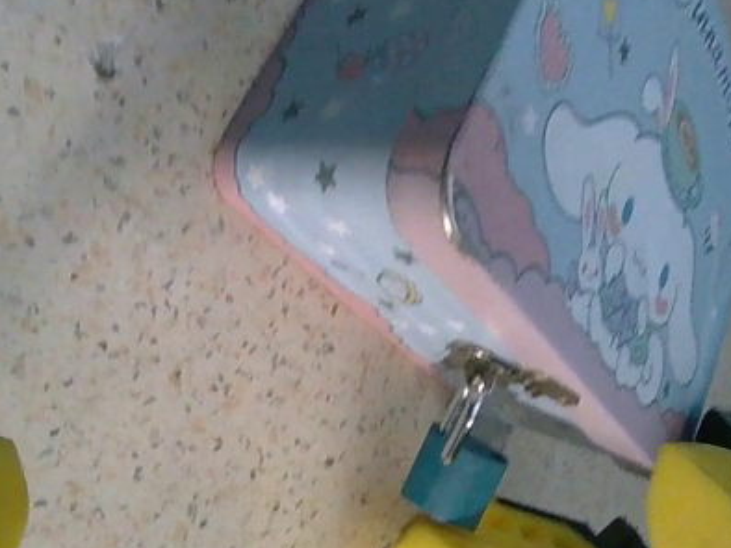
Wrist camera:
- gripper tip distance to the pastel blue cartoon tin box at (548, 140): 0.09 m
